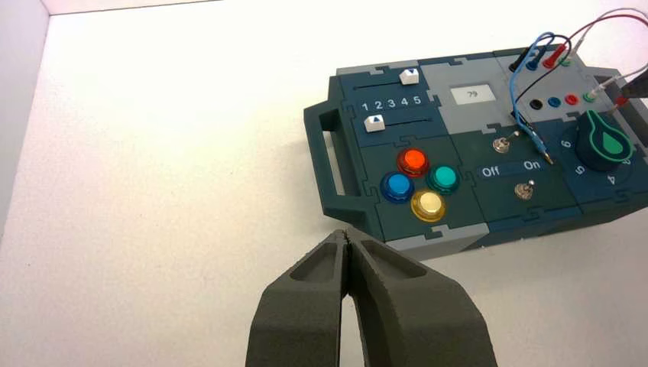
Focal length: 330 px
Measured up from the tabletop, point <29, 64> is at 1.7 cm.
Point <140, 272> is 0.0 cm above the tabletop.
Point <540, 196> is 8.8 cm above the tabletop.
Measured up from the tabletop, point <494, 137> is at 8.8 cm.
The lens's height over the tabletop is 37.7 cm.
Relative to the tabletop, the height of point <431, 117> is 8.8 cm.
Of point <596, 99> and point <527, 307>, point <596, 99> is higher.
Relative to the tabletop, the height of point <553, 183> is 8.8 cm.
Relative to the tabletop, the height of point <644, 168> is 8.8 cm.
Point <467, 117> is 8.7 cm above the tabletop.
